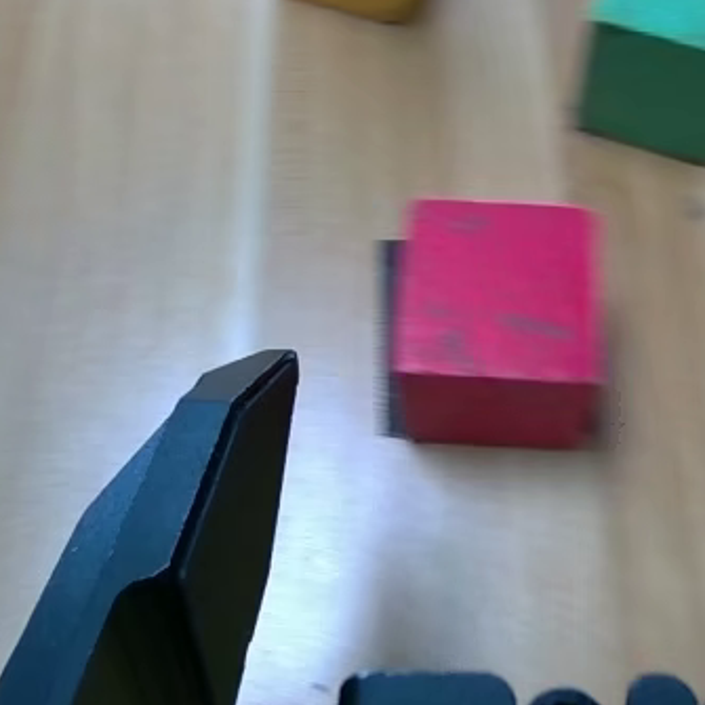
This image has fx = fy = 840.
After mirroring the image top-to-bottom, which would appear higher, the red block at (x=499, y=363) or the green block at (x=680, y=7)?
the red block
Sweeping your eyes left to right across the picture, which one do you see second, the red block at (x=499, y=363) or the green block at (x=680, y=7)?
the green block
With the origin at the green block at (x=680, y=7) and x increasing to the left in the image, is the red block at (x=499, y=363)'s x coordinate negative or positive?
positive
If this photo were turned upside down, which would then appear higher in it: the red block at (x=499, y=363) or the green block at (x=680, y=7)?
the red block
